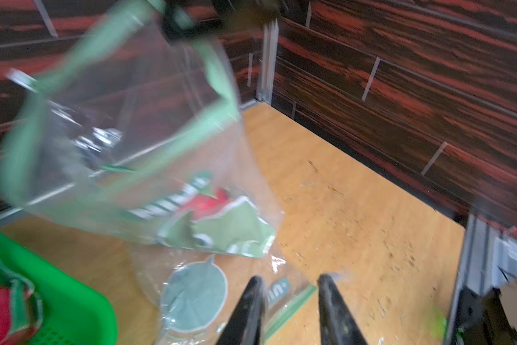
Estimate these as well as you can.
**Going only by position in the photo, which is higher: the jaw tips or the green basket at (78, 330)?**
the jaw tips

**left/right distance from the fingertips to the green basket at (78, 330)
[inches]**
11.5 in left

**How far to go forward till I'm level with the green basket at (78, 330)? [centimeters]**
about 11.7 cm

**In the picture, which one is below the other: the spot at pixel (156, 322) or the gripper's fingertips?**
the spot at pixel (156, 322)

